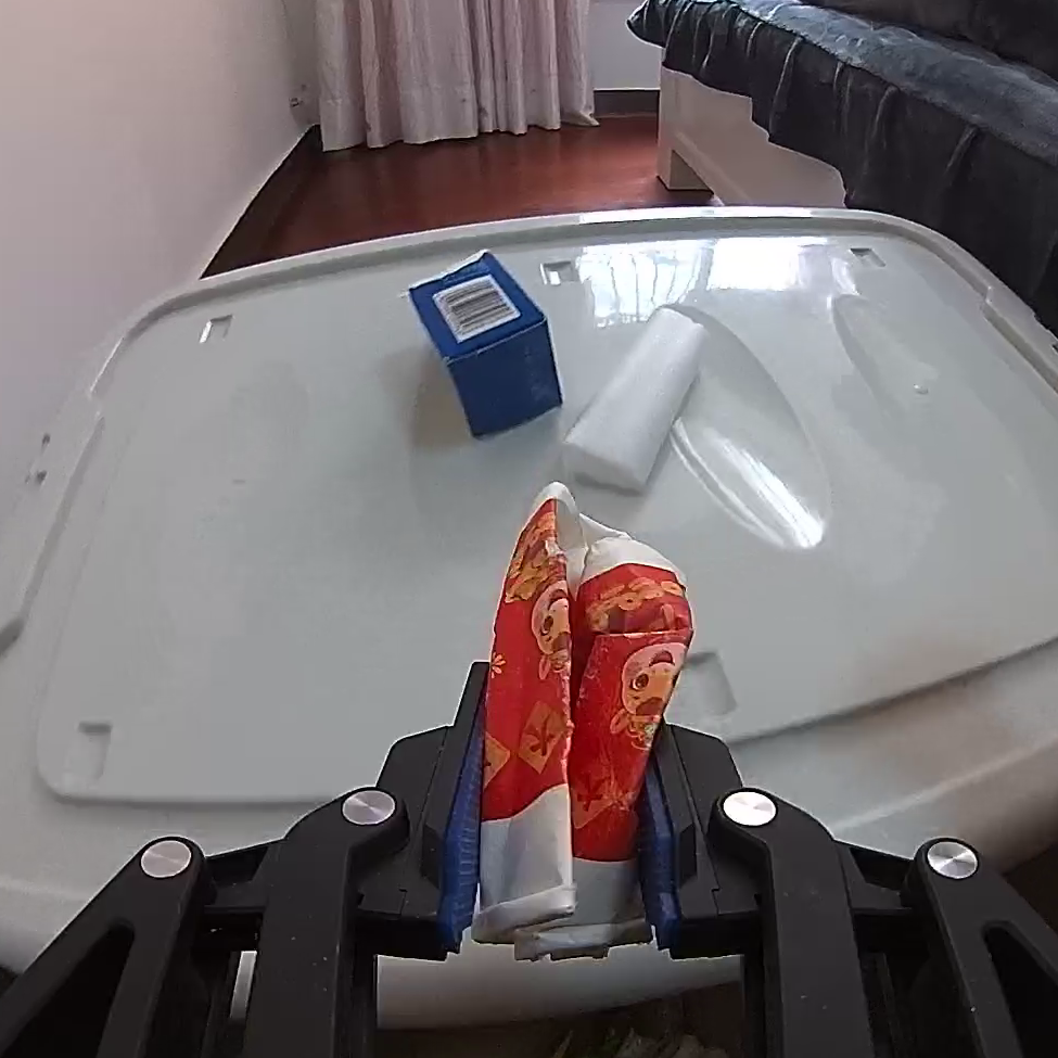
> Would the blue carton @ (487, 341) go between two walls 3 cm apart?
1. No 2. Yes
1
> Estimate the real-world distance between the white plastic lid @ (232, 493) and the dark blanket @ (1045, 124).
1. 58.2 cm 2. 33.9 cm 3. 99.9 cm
1
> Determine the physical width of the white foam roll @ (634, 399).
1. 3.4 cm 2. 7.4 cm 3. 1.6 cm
1
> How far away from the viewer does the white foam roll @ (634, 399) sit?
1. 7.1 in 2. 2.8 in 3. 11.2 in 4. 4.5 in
3
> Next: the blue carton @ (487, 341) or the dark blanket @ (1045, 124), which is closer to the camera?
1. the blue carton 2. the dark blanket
1
